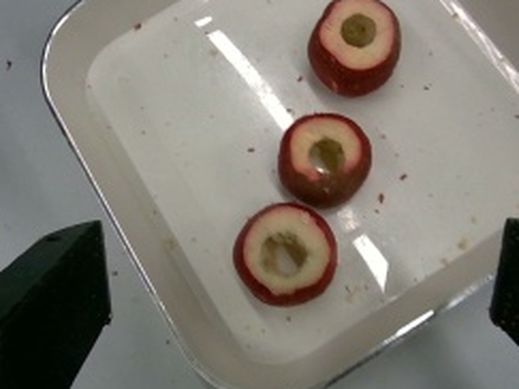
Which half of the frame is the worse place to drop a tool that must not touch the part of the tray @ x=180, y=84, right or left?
left
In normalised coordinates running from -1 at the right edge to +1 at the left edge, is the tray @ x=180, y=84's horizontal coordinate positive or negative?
positive
